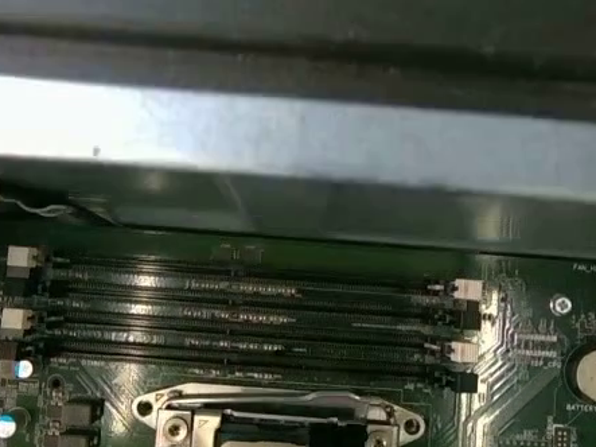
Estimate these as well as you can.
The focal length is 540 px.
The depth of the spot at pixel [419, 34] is 4.4 centimetres.
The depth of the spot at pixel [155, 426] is 18.3 centimetres.
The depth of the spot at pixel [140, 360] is 18.6 centimetres.
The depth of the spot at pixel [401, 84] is 4.5 centimetres.
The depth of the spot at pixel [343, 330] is 18.7 centimetres.
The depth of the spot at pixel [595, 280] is 19.3 centimetres.
